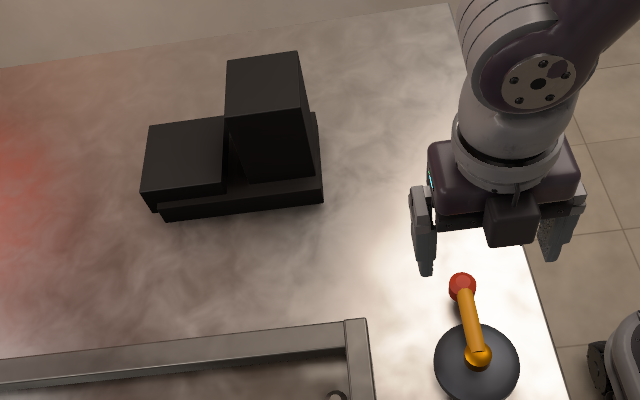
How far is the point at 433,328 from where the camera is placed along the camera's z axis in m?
0.670

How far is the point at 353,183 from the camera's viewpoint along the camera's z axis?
804mm

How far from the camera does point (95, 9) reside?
1.928 m

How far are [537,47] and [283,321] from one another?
1.610ft

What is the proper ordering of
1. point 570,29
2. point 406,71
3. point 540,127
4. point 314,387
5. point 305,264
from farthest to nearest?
point 406,71 → point 305,264 → point 314,387 → point 540,127 → point 570,29

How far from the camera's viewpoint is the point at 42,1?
74.52 inches

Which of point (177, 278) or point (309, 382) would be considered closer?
point (309, 382)

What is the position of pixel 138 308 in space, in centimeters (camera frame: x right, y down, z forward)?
(-22.6, 13.5, 73.5)

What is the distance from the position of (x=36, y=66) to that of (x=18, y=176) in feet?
0.841

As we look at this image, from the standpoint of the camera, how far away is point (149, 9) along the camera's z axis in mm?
1941

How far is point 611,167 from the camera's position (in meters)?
1.790

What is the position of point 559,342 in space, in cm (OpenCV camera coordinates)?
(61.1, 36.4, 150.3)

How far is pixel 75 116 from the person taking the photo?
0.957m

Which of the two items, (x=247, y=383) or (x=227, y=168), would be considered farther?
(x=227, y=168)

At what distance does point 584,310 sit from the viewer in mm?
1543

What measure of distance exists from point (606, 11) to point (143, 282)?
63.4cm

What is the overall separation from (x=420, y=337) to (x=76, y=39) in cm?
179.6

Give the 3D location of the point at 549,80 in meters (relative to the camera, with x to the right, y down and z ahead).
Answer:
(0.117, -0.061, 0.300)

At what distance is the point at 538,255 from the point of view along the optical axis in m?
1.652

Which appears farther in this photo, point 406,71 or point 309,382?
point 406,71

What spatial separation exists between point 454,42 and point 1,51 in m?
1.736

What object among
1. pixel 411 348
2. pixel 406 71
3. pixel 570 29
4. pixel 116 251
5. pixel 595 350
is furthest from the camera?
pixel 595 350

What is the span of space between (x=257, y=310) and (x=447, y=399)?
0.241 metres
